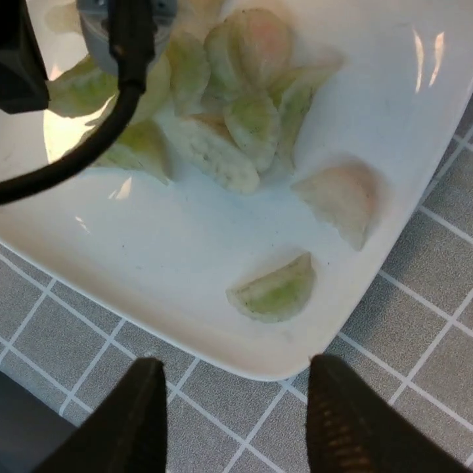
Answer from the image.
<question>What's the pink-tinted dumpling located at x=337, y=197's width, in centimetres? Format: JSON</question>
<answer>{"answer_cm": 3.9}</answer>
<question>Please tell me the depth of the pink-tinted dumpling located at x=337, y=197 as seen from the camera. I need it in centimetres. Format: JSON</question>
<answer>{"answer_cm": 30.4}</answer>
